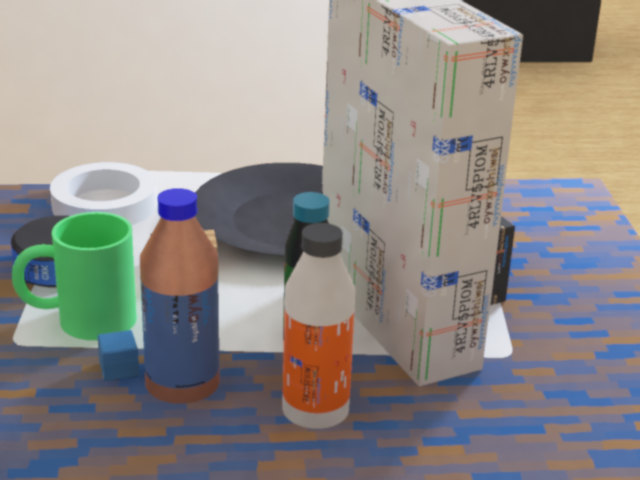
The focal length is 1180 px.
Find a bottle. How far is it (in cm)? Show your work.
Pixel: (318, 332)
Opposite edges: (284, 324), (353, 327)
Apparent size = sqrt((353 - 284)^2 + (327 - 324)^2) = 69 px
Actual size ≈ 5.2 cm
Depth = focal length * actual size / apparent size = 1180 * 5.2 / 69 = 88.9 cm
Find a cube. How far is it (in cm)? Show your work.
Pixel: (118, 355)
Opposite edges: (115, 332), (121, 378)
Apparent size = sqrt((121 - 115)^2 + (378 - 332)^2) = 46 px
Actual size ≈ 3.9 cm
Depth = focal length * actual size / apparent size = 1180 * 3.9 / 46 = 100.0 cm
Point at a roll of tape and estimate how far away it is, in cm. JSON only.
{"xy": [105, 179], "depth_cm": 127.0}
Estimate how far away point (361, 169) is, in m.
0.998
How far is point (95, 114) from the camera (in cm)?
255.3
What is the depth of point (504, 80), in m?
0.870
